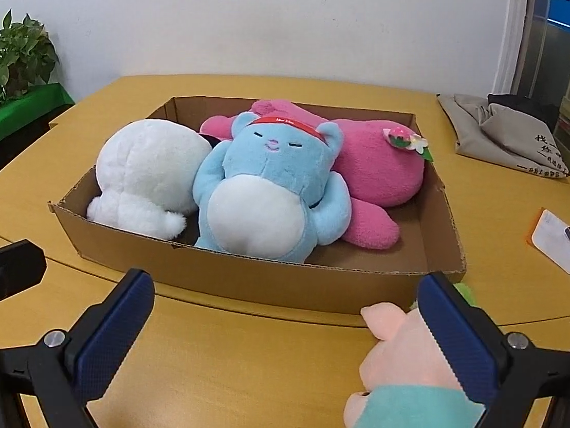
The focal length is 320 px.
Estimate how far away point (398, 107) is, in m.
0.798
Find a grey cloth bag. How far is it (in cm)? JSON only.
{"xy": [493, 134], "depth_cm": 59.2}
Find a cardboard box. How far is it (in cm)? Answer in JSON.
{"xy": [345, 277], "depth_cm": 26.1}
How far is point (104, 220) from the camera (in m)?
0.339
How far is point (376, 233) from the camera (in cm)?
37.6
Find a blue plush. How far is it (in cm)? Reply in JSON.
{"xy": [268, 194], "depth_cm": 30.3}
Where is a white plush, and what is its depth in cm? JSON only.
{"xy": [148, 166], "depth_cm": 33.5}
